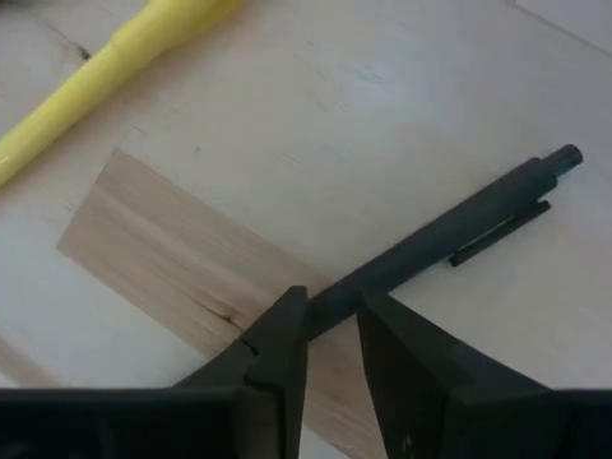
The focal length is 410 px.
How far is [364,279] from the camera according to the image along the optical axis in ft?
0.371

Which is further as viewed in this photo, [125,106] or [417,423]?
[125,106]

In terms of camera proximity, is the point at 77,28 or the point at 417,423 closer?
the point at 417,423

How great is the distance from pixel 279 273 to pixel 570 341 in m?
0.080

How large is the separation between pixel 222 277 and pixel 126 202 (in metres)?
0.037

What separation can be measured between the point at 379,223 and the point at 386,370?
4.5 centimetres

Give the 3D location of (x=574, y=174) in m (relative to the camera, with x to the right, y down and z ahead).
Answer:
(0.072, -0.015, 0.113)

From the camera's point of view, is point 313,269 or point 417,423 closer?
point 417,423

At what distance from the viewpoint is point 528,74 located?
0.375 ft

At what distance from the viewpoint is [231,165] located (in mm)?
121

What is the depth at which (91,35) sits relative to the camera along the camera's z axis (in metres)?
0.127

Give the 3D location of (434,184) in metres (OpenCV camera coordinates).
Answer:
(0.035, -0.013, 0.116)

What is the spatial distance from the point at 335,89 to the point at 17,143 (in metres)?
0.095

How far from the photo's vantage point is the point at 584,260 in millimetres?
112

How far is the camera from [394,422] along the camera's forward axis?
7.9 cm

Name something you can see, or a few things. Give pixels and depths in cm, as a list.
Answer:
- dark pen (445,242): 11.2 cm

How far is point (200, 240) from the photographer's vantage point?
12.2cm

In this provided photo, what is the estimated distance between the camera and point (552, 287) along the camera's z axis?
112 mm
